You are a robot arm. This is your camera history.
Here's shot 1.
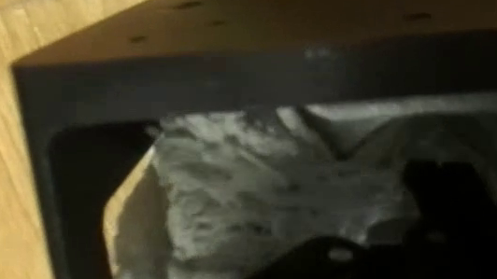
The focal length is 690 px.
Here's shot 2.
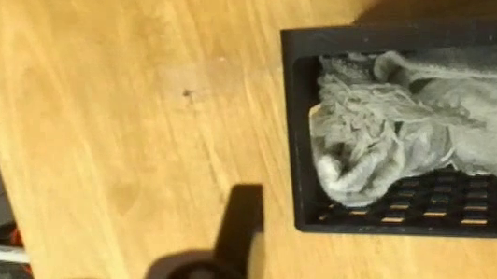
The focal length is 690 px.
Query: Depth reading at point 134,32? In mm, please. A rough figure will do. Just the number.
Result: 423
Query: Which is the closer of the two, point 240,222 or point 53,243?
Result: point 240,222
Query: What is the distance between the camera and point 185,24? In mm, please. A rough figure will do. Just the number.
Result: 410
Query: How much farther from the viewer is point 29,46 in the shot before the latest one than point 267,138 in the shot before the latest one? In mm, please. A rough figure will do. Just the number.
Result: 84
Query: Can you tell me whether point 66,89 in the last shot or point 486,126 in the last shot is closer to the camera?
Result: point 486,126 in the last shot
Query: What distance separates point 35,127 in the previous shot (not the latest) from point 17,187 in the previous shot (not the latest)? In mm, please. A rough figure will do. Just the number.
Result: 157
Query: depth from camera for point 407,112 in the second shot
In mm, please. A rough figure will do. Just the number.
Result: 296
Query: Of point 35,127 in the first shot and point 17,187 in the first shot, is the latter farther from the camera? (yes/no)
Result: Yes
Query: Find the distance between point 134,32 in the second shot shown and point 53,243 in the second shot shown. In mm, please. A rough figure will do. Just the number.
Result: 155
